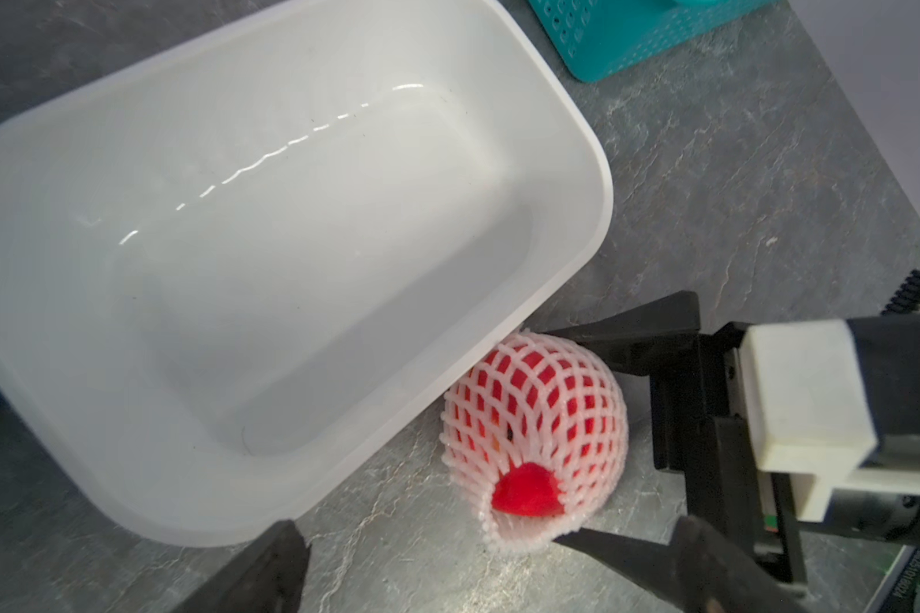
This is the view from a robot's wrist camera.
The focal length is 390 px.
I'm teleoperating. How do I nudge the gripper in its own frame to get to the white tray located at (x=238, y=246)? [inches] Roughly is fine. Return JSON. Positive means right and up and forward.
Answer: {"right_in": -5, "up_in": 1, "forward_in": 5}
